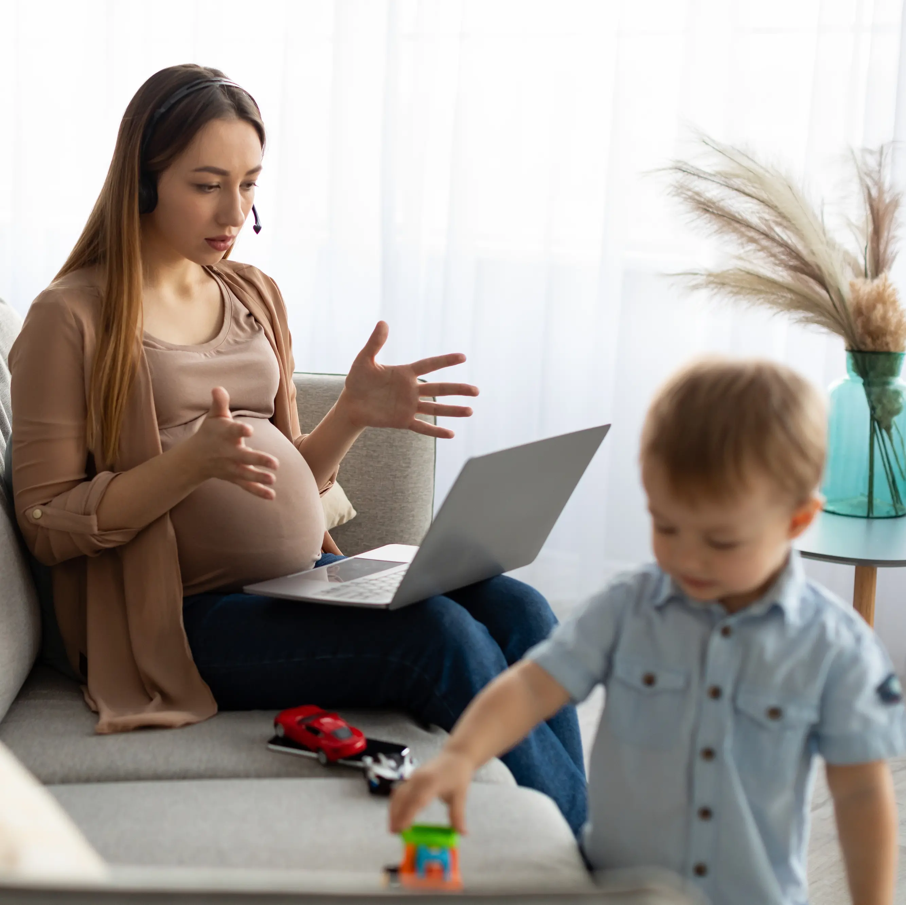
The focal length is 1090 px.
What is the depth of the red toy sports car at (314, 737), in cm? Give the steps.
Endpoints: (282, 710), (357, 753)
Physical size ≈ 9.6 cm
Apparent size = √((357 − 282)² + (753 − 710)²) = 86 px
Distance = focal length × physical size ÷ apparent size = 1090 × 9.6 ÷ 86 = 121.7 cm
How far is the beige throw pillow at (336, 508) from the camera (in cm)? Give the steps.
Endpoints: (325, 492), (344, 523)
Physical size ≈ 6.0 cm
Apparent size = √((344 − 325)² + (523 − 492)²) = 36 px
Distance = focal length × physical size ÷ apparent size = 1090 × 6.0 ÷ 36 = 181.7 cm
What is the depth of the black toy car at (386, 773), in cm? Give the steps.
Endpoints: (364, 768), (415, 768)
Physical size ≈ 5.3 cm
Apparent size = 415 − 364 = 51 px
Distance = focal length × physical size ÷ apparent size = 1090 × 5.3 ÷ 51 = 113.3 cm
